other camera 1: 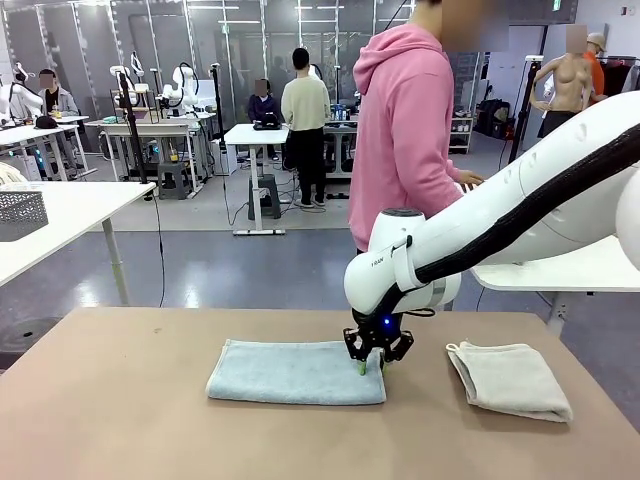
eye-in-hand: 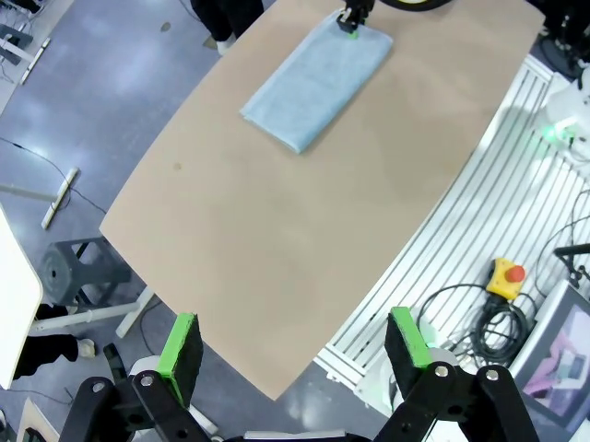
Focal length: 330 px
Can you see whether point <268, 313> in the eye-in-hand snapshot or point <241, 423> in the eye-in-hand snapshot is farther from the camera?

Point <241, 423> in the eye-in-hand snapshot

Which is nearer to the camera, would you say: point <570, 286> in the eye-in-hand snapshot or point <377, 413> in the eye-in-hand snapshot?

Point <570, 286> in the eye-in-hand snapshot

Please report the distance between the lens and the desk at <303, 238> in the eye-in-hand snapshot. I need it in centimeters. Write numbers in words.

Sixty-six centimetres

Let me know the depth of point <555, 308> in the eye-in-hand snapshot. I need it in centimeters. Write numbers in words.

Sixty centimetres

